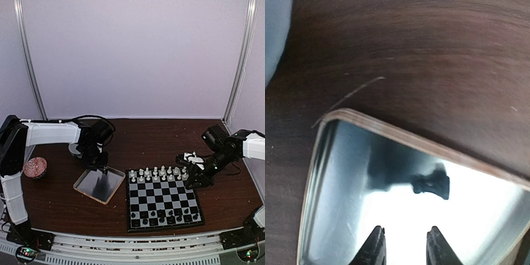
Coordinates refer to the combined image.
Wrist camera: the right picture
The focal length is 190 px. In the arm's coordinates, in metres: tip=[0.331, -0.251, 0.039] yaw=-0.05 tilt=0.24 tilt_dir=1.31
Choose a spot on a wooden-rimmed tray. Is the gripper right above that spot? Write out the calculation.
Wooden-rimmed tray: pixel (388, 135)
Spot straight below the gripper: (404, 205)
Gap right in the image ~ -0.011 m
Gap up in the image ~ 0.051 m
Image right, in the arm's axes = (cos(yaw), sin(yaw)) = (cos(-0.05), sin(-0.05)) = (0.999, -0.050)
Image up, in the arm's axes = (-sin(yaw), cos(yaw)) = (0.050, 0.999)
Move = gap right * image right + gap up * image up = -0.011 * (0.999, -0.050) + 0.051 * (0.050, 0.999) = (-0.008, 0.051) m
Goal = tip + move = (0.331, -0.251) + (-0.008, 0.051) = (0.323, -0.200) m
Distance to move = sqrt((-0.008)**2 + 0.051**2) = 0.052 m
Lined up (within 0.02 m)? 0.052 >= 0.02, so no
